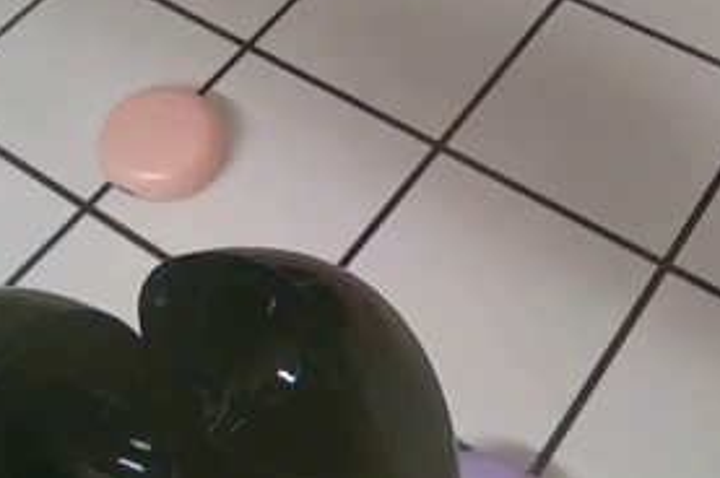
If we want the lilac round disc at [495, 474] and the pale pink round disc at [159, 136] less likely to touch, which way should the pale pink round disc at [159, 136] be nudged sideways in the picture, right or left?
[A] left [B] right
A
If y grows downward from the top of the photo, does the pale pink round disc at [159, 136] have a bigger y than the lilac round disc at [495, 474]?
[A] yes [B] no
B
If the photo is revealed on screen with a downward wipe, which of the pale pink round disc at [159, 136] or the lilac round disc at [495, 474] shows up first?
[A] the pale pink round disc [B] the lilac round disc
A
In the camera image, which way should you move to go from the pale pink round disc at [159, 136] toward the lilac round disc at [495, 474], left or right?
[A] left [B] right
B
